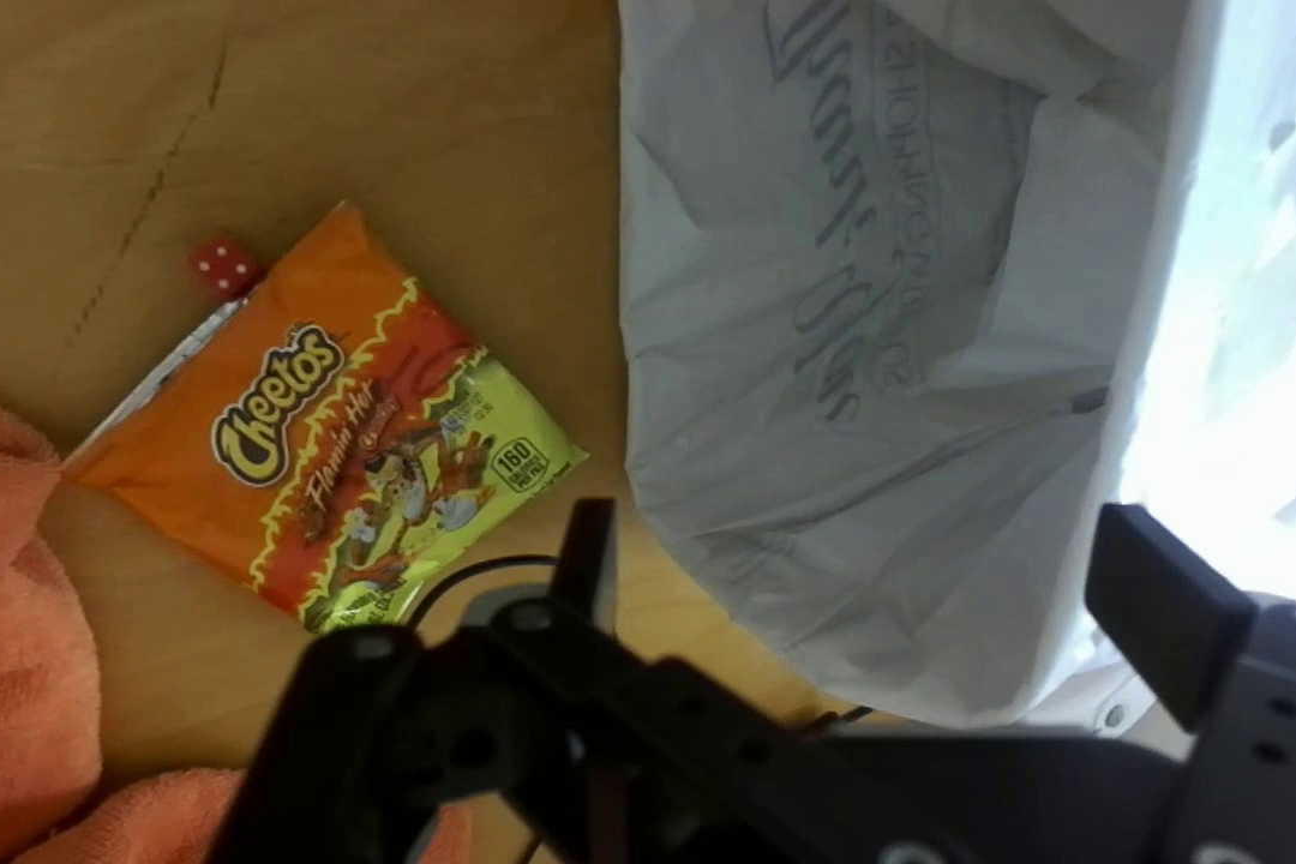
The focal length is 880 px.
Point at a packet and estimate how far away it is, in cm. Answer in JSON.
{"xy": [330, 439], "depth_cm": 30.0}
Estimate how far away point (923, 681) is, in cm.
25.7
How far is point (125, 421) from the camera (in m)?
0.28
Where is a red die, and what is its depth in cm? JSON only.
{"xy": [225, 265], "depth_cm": 27.5}
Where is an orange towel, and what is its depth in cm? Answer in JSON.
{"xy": [5, 664], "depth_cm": 25.2}
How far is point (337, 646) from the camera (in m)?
0.10
